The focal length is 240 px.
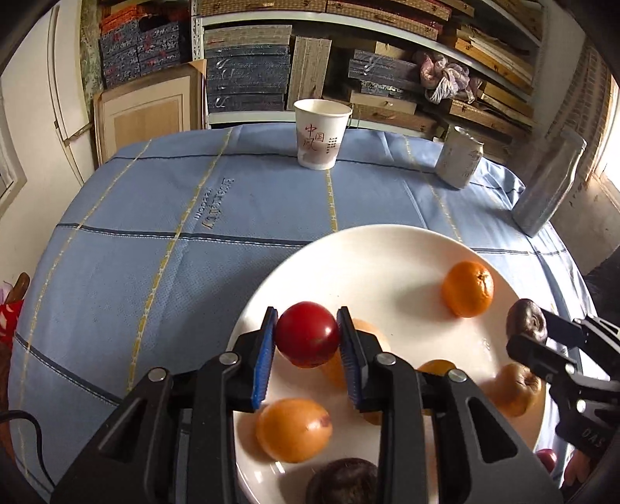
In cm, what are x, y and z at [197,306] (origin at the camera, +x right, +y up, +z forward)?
(-8.4, -3.9, 16.8)

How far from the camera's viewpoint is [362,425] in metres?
0.118

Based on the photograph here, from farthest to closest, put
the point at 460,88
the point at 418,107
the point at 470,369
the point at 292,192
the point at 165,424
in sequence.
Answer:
the point at 418,107
the point at 460,88
the point at 292,192
the point at 470,369
the point at 165,424

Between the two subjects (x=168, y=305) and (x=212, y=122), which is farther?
(x=212, y=122)

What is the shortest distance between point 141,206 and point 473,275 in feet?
1.125

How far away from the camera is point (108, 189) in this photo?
0.805ft

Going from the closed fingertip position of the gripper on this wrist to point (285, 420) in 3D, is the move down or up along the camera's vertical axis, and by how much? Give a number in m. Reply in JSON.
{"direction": "down", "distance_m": 0.044}

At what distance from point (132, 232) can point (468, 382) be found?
0.292 metres

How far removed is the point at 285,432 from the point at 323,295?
3.90 inches

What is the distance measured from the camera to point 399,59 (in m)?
0.772

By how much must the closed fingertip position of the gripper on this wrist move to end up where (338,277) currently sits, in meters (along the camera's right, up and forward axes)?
(0.024, 0.018, 0.045)

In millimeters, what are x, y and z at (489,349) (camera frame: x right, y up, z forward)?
(161, -82, 152)

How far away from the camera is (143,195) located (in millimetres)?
243

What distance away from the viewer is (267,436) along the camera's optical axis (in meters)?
0.089

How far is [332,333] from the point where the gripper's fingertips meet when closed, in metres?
0.031

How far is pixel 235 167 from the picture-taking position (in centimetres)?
29.0

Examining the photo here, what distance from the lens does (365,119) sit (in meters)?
1.000

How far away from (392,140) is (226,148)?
28.7 centimetres

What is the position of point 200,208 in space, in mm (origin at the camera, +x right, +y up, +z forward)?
(-114, 50, 235)

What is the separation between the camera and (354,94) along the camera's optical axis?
0.901 metres

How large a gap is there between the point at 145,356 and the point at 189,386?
0.354ft

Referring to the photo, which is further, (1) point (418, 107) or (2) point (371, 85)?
(1) point (418, 107)

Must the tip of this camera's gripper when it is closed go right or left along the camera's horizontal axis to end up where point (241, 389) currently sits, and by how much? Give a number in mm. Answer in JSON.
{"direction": "left", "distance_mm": 21}

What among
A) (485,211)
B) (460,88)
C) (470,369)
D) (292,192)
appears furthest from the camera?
(460,88)

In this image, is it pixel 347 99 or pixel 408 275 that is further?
pixel 347 99

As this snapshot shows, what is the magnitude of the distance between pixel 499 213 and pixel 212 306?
0.428 meters

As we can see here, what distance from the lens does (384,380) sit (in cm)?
7.0
